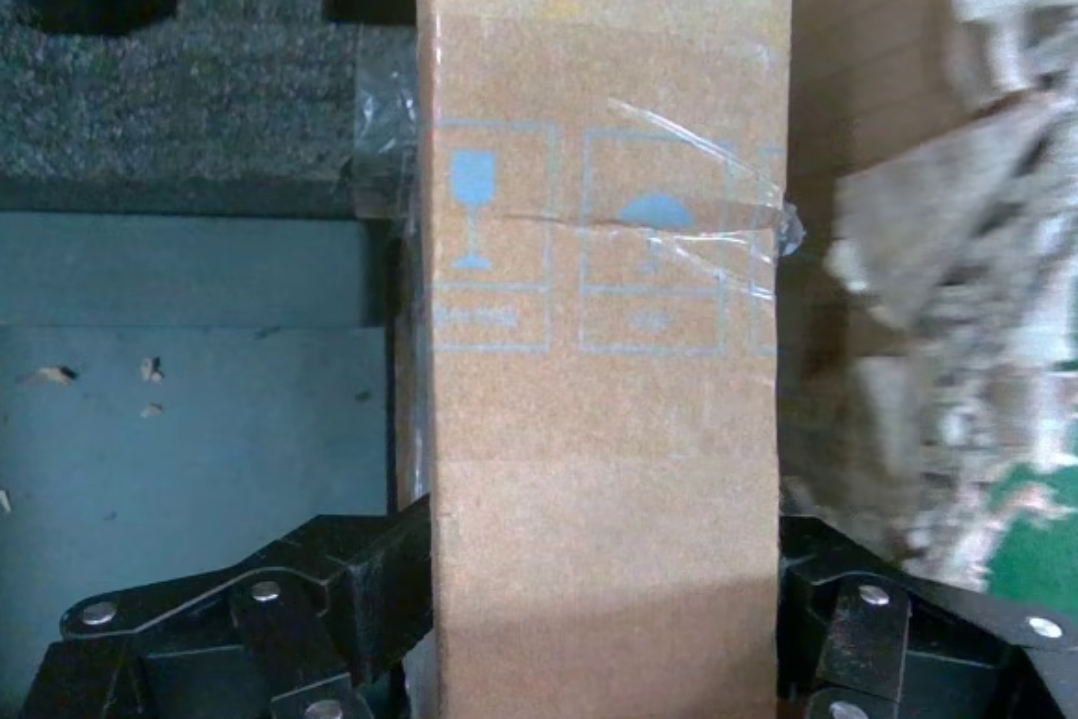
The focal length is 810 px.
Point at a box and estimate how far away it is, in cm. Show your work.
Position in the image: (593, 430)
Edges: (432, 418), (774, 418)
Span in pixels = 774 − 432 = 342 px
Physical span ≈ 5.2 cm
Distance = focal length × physical span / span in pixels = 810 × 5.2 / 342 = 12.3 cm
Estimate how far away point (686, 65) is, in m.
0.116
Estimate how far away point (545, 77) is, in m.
0.113
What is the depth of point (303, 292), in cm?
30.8
